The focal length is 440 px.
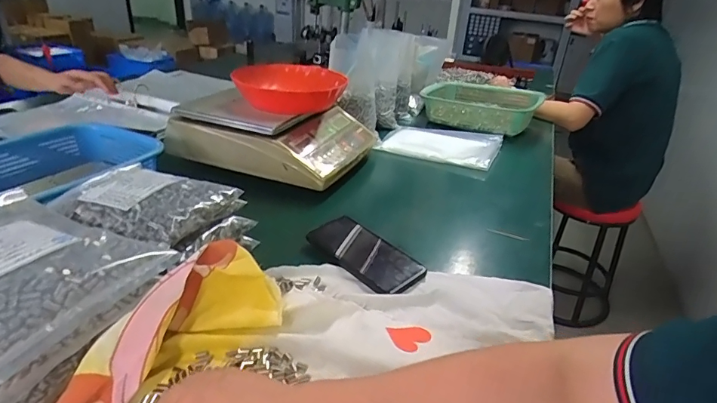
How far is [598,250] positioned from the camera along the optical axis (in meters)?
1.654

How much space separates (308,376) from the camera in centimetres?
41.1

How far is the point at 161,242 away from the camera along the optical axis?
45.4 centimetres

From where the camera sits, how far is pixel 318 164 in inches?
29.39

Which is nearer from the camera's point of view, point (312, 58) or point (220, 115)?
point (220, 115)

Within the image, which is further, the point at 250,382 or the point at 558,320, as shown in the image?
the point at 558,320

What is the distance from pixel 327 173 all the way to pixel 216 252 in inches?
12.37

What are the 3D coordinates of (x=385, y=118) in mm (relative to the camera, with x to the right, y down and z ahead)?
(67, -205, 1074)

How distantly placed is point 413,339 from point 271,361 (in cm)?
14.6

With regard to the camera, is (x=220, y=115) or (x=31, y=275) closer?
(x=31, y=275)

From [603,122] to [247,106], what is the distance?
0.987 meters

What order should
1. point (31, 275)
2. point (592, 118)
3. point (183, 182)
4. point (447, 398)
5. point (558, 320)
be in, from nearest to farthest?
point (447, 398) → point (31, 275) → point (183, 182) → point (592, 118) → point (558, 320)

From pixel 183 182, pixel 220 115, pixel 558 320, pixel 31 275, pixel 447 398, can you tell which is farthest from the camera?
pixel 558 320

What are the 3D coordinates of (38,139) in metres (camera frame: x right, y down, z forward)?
(-0.526, -0.103, 0.741)

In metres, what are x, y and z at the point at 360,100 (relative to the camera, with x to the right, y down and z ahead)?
(0.005, -0.225, 0.976)

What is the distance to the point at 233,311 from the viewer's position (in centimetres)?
44.7

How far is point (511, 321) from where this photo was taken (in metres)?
0.488

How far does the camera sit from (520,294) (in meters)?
0.529

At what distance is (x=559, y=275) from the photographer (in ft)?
5.778

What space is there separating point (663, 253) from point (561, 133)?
2.719 feet

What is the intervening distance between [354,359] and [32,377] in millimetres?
259

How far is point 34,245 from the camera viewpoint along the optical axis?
1.262 feet

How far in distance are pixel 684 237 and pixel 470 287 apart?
1610 mm
